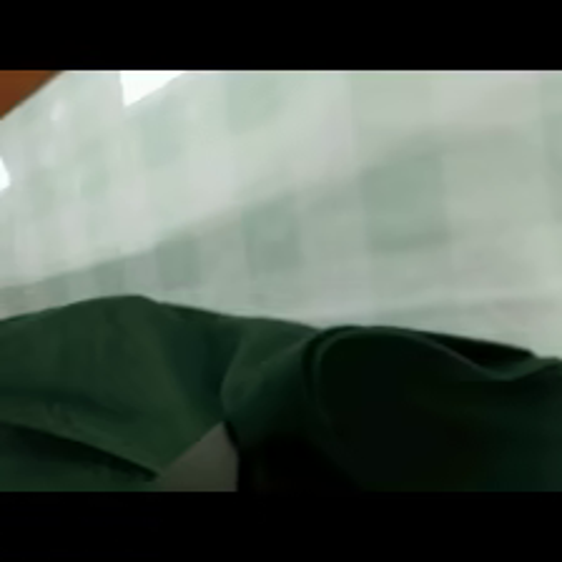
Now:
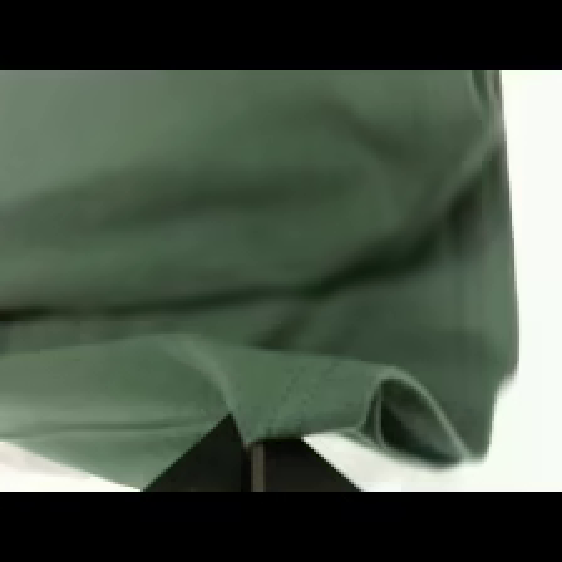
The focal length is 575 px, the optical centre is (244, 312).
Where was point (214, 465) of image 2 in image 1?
on the gripper
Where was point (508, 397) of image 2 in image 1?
out of view
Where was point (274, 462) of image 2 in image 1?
on the gripper
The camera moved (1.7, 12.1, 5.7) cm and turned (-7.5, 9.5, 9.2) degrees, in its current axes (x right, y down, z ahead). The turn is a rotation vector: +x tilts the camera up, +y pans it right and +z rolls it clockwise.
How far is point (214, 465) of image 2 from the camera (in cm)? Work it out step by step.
In image 1: it moves with the camera, so can't triangulate
Estimated depth: about 14.5 cm
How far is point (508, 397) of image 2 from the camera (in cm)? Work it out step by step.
In image 1: out of view, so can't triangulate
Estimated depth: about 21.9 cm
